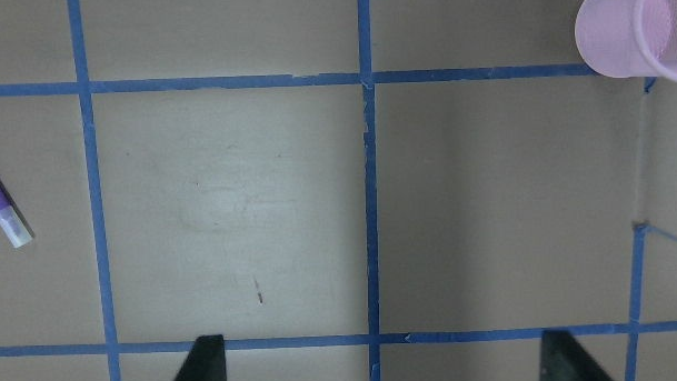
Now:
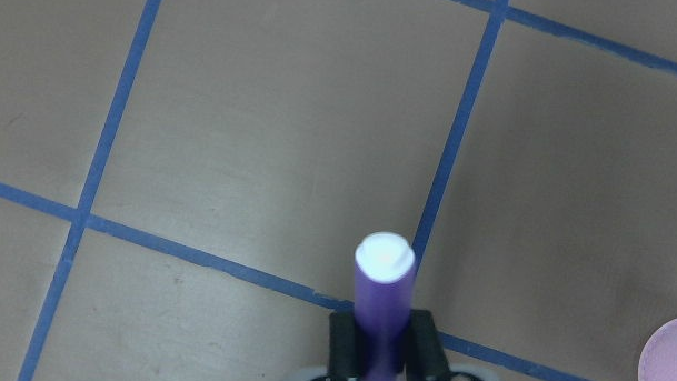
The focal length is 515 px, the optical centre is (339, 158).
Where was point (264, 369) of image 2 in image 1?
[278, 151]
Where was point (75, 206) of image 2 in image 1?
[75, 80]
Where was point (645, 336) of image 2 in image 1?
[574, 11]
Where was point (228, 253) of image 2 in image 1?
[213, 71]
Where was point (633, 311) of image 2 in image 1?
out of view
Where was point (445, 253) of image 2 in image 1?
[387, 4]
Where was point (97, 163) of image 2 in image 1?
[76, 38]
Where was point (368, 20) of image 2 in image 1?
out of view
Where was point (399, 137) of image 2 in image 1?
out of view
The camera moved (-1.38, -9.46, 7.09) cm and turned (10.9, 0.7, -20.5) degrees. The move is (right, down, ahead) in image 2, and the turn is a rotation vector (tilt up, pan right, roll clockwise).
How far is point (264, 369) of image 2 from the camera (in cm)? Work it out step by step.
In image 1: (278, 151)
Lens distortion: small
With the camera's turn undone = (278, 151) rotated by (-10.9, -0.7, 20.5) degrees = (260, 225)
Parallax in y = 225 - 369 = -144 px
Pixels from centre = 225 - 158 = 67 px
Depth = (focal length * move down - pixels from centre * move ahead) / parallax = (515 * (-9.46) - 67 * 7.09) / (-144) = (-4871.9 - 475.03) / (-144) = -5346.93 / (-144) = 37.1 cm
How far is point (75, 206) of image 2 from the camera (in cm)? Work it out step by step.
In image 1: (75, 80)
Lens distortion: small
With the camera's turn undone = (75, 80) rotated by (-10.9, -0.7, 20.5) degrees = (100, 90)
Parallax in y = 90 - 206 = -116 px
Pixels from centre = 90 - 158 = -68 px
Depth = (focal length * move down - pixels from centre * move ahead) / parallax = (515 * (-9.46) - (-68) * 7.09) / (-116) = (-4871.9 - (-482.12)) / (-116) = -4389.78 / (-116) = 37.8 cm
